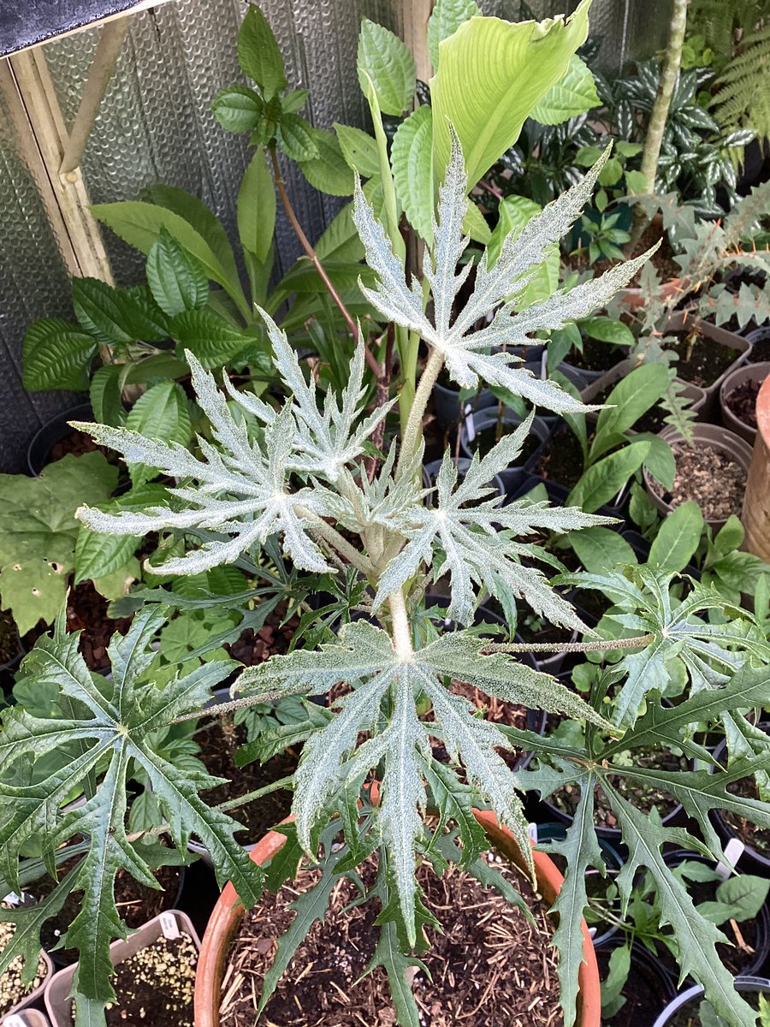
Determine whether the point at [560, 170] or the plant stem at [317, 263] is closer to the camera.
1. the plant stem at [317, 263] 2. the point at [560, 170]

1

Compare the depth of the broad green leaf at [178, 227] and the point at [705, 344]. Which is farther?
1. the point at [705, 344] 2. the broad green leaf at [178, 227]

1

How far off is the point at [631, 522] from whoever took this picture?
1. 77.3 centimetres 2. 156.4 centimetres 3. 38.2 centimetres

2

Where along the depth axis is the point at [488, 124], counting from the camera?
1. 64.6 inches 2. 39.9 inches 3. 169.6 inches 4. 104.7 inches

2

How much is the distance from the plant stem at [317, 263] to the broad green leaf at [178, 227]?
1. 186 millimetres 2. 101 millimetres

1

